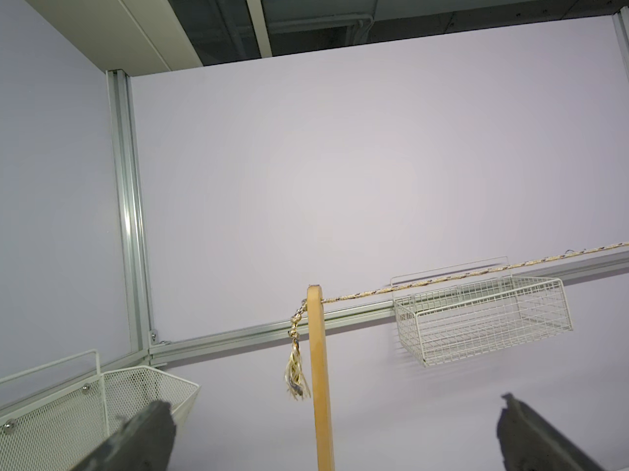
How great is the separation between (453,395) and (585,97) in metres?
0.708

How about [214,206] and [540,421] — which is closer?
[540,421]

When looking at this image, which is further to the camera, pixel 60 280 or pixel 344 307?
pixel 344 307

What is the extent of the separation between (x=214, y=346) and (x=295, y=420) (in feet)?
0.695

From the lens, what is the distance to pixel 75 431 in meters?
0.445

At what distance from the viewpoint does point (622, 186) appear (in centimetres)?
69.6

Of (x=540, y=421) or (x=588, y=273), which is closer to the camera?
(x=540, y=421)

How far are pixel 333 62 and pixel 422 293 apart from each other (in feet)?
1.675

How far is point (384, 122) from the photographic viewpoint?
714 millimetres

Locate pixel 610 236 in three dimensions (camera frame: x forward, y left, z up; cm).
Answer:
(68.5, -66.5, -0.2)

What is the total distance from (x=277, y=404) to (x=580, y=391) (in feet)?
2.093

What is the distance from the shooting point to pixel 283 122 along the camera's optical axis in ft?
2.369

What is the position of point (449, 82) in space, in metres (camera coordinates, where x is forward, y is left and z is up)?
(0.721, -0.307, 0.327)

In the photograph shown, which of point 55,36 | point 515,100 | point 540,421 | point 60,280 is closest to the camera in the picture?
point 540,421

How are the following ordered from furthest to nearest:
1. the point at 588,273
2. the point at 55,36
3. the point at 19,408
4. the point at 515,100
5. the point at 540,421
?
the point at 515,100, the point at 588,273, the point at 55,36, the point at 19,408, the point at 540,421

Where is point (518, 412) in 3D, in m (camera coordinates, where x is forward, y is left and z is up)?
(0.086, -0.056, -0.045)

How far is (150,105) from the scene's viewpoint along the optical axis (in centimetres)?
73.6

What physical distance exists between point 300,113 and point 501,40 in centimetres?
50.0

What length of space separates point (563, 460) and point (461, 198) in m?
0.691

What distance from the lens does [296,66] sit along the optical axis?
0.732 meters

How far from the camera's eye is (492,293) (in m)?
0.664

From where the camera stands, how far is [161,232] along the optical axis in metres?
0.711

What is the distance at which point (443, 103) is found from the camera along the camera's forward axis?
71.6cm
